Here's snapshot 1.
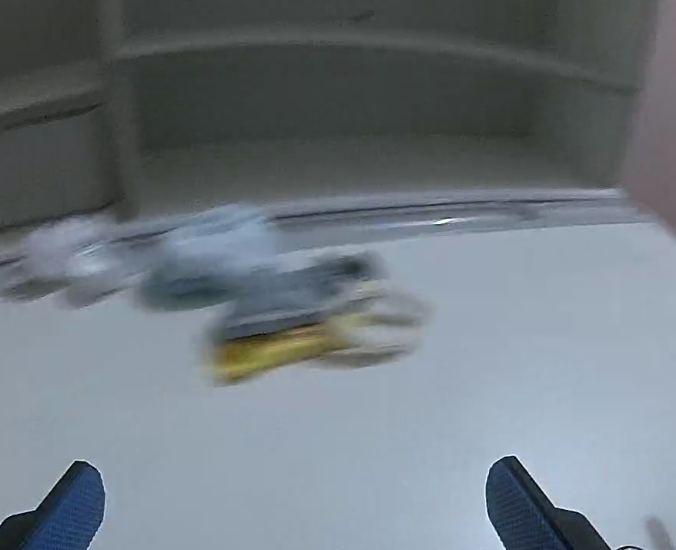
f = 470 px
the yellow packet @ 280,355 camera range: 0.237 m.
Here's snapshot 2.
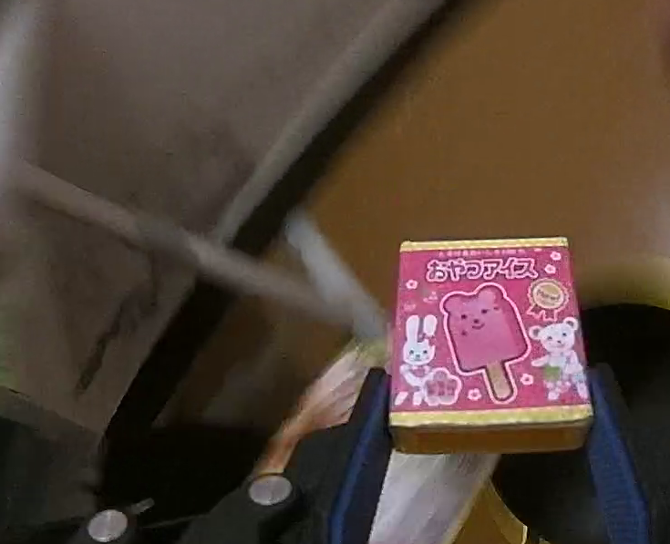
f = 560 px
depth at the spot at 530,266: 0.143 m.
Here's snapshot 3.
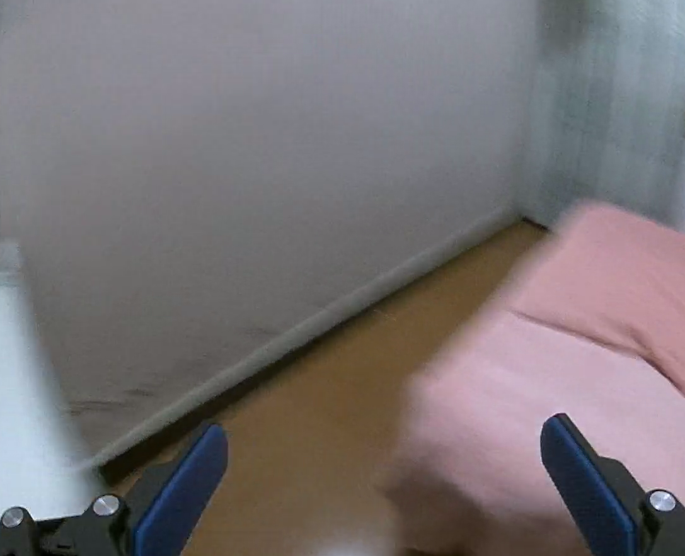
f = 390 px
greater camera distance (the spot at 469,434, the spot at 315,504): The spot at 315,504.
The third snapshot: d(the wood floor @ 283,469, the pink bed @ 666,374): 0.840 m.
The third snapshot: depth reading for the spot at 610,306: 0.678 m.
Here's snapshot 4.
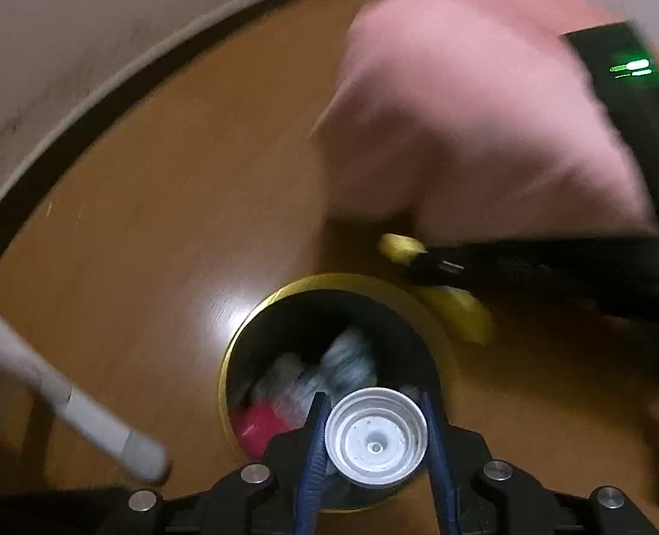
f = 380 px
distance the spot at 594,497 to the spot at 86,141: 0.908 m.
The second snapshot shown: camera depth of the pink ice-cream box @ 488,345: 0.129 m.
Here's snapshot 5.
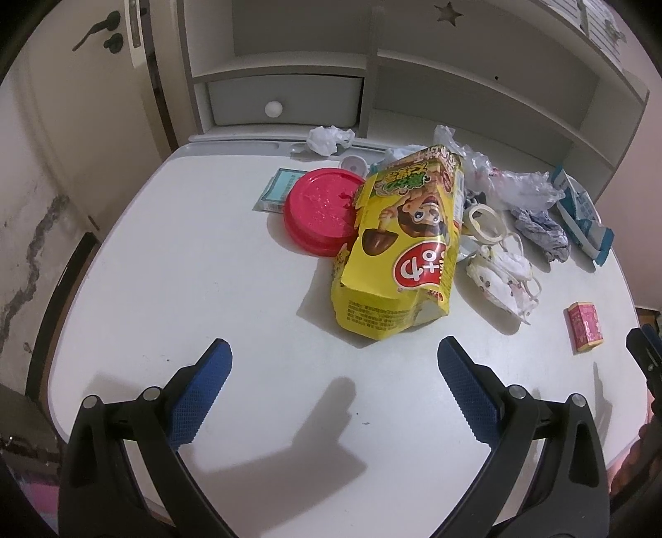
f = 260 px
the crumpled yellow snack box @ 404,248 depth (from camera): 0.148 m.
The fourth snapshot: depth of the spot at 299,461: 0.078 m.
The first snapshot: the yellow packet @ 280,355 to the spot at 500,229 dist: 0.225 m.
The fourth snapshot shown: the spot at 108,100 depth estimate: 0.720 m.
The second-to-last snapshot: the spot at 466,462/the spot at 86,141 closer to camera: The spot at 466,462.
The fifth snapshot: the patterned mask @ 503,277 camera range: 0.185 m.
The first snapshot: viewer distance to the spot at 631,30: 0.386 m.
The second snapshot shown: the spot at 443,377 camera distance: 0.125 m.
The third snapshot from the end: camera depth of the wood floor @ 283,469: 0.829 m.
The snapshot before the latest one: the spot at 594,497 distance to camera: 0.050 m.
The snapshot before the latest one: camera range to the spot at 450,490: 0.065 m.
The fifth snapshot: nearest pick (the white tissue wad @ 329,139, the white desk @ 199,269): The white desk.
